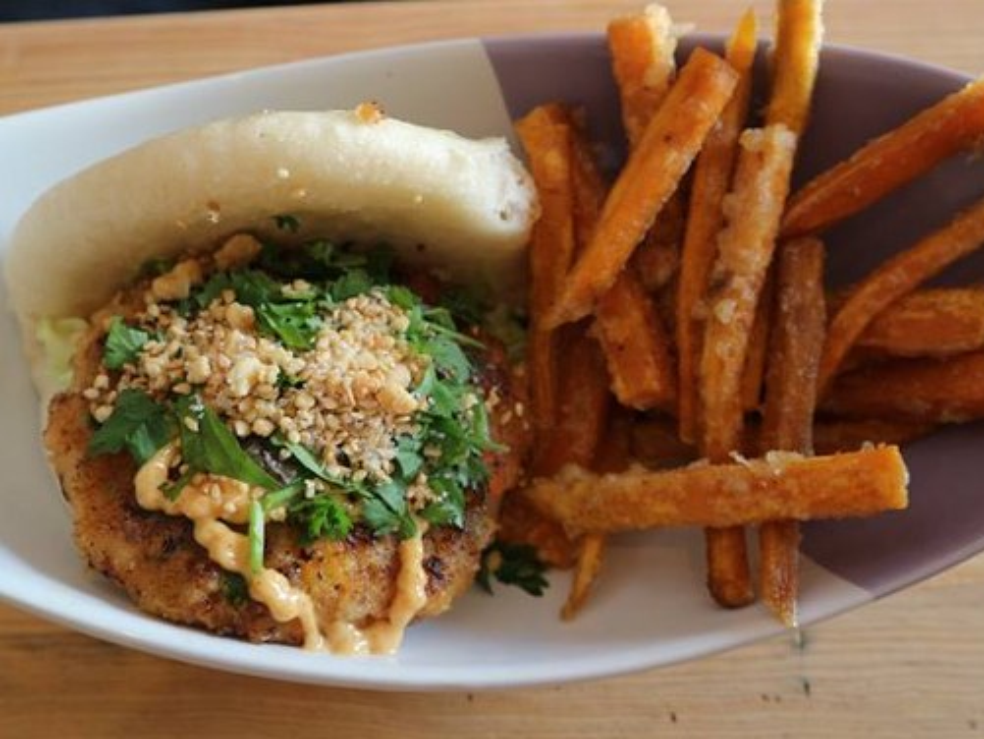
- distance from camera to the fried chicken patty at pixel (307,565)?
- 0.377 m
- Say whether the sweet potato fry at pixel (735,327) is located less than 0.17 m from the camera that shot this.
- no
